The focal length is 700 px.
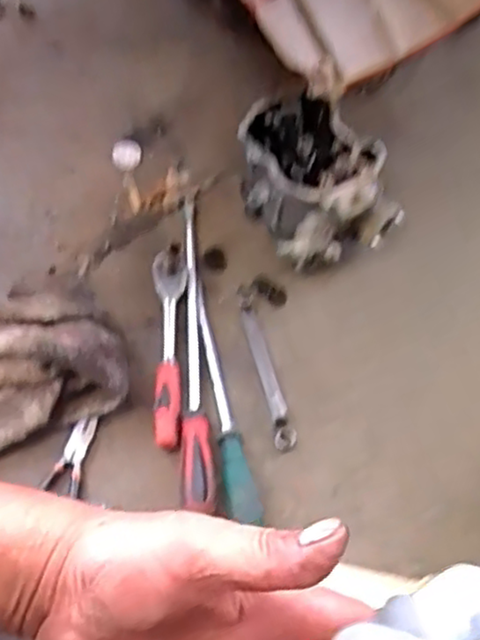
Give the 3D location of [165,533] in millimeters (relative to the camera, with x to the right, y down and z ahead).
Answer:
(-30, 84, 270)

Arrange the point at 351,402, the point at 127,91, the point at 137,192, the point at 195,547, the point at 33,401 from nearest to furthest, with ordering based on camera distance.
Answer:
the point at 195,547, the point at 33,401, the point at 351,402, the point at 137,192, the point at 127,91

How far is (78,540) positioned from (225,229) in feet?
2.050

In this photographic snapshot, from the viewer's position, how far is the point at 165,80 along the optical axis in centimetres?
103.5

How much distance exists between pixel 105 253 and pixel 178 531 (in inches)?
24.48

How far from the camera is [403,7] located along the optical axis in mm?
1092

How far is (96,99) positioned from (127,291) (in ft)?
1.018

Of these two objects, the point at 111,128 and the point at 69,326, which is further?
the point at 111,128

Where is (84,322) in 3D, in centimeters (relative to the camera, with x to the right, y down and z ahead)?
(-16.0, 0.3, 71.4)

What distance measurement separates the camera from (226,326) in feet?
2.627

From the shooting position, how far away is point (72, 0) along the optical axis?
1073mm

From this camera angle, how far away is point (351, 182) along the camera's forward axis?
2.672 ft

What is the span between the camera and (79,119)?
35.84 inches

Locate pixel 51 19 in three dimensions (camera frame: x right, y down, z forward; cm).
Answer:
(-27.8, -44.0, 104.6)

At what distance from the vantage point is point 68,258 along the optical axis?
2.859 ft

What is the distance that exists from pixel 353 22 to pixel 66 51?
427 mm

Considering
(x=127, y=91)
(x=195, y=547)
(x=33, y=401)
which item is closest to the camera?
(x=195, y=547)

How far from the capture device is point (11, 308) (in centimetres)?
70.1

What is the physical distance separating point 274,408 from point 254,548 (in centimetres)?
49.1

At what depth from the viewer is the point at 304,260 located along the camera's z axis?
827 millimetres

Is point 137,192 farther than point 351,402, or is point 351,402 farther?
point 137,192

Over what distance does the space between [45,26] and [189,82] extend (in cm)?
22.4
